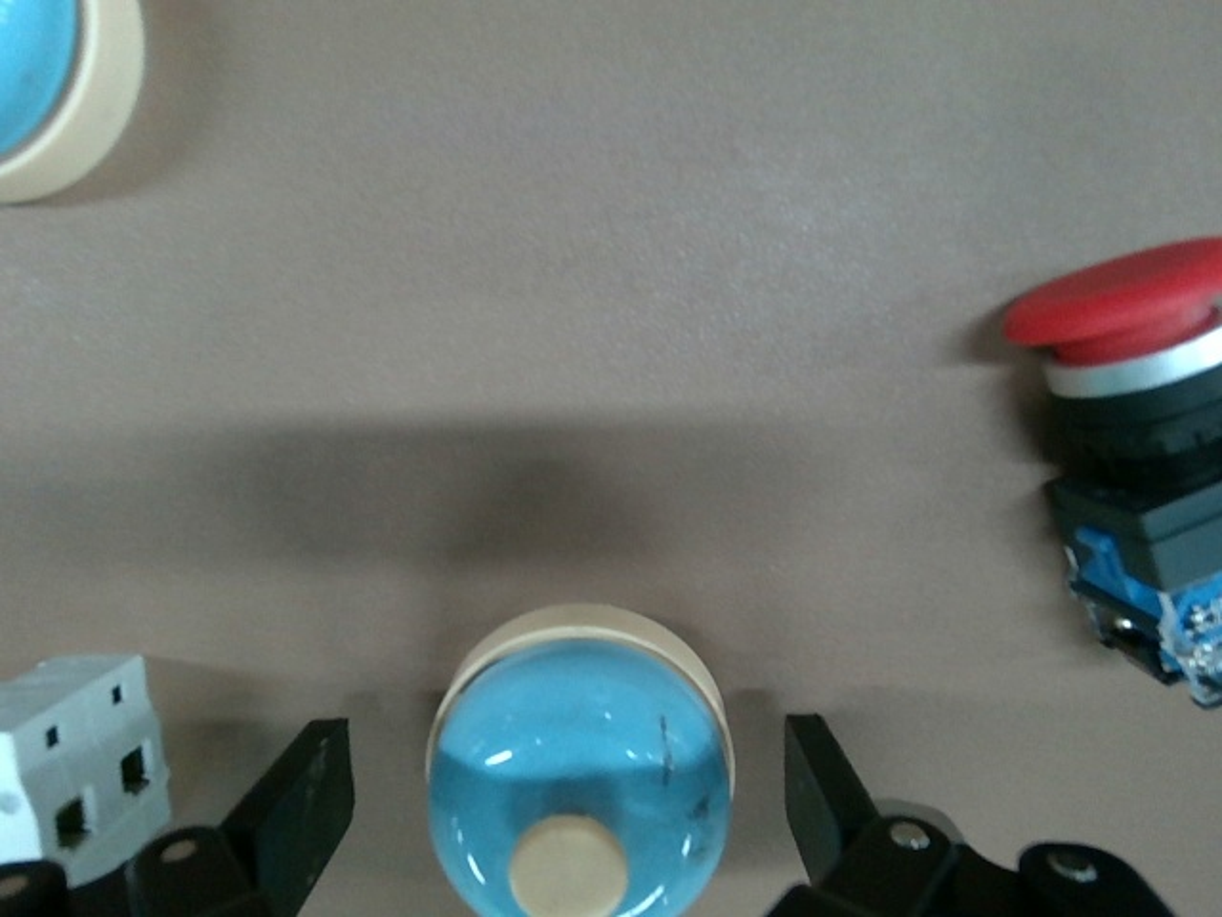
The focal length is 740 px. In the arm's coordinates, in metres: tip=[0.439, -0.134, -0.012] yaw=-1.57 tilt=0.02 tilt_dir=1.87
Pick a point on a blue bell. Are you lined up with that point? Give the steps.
Blue bell: at (577, 774)
Where the gripper would land: (566, 730)
Gap right in the picture ≈ 0.005 m
Gap up in the picture ≈ 0.010 m, after correcting for the viewing angle (in raw pixels, the point is below the landing spot)
Picture right, in the arm's axes = (cos(yaw), sin(yaw)) = (cos(-1.57), sin(-1.57)) = (0.001, -1.000)
Picture up, in the arm's axes = (-sin(yaw), cos(yaw)) = (1.000, 0.001)
Move = gap right * picture right + gap up * picture up = 0.005 * (0.001, -1.000) + 0.010 * (1.000, 0.001) = (0.010, -0.005) m
Goal = tip + move = (0.439, -0.134) + (0.010, -0.005) = (0.449, -0.139) m
Length of the move = sqrt(0.010^2 + (-0.005)^2) = 0.011 m
Lined up (within 0.02 m)? 0.011 < 0.02, so yes
